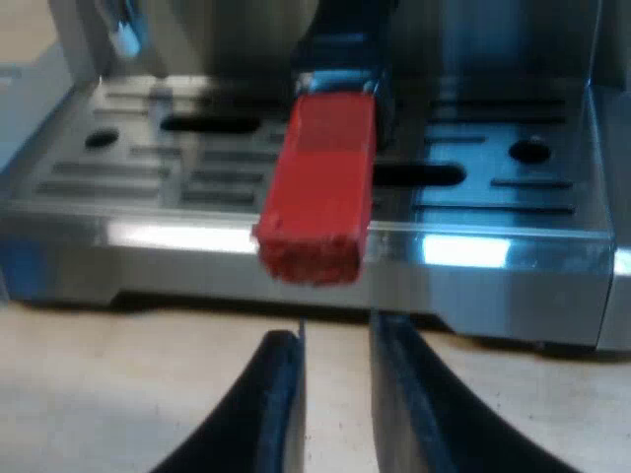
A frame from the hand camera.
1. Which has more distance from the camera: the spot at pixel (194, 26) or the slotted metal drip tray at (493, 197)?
the spot at pixel (194, 26)
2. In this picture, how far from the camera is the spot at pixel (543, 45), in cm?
30.1 cm
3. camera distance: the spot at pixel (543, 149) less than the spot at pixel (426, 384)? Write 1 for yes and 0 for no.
0
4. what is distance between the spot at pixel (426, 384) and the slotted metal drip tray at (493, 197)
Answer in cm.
18.4 cm
